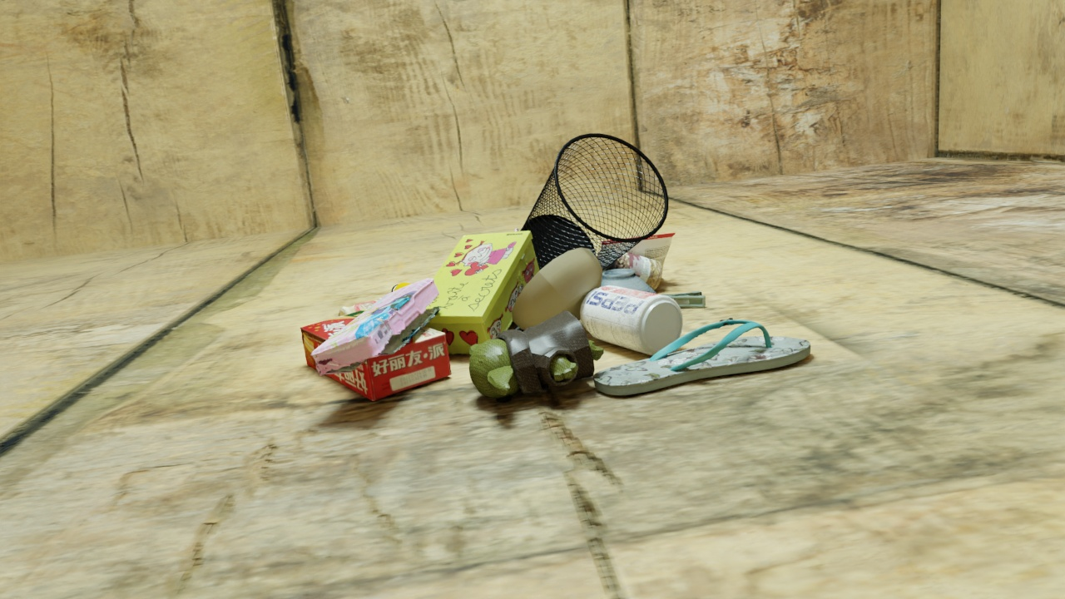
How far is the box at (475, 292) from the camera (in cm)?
112.3
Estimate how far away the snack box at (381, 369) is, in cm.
102.7
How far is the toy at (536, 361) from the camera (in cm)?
87.9
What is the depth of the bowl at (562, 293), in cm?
109.1
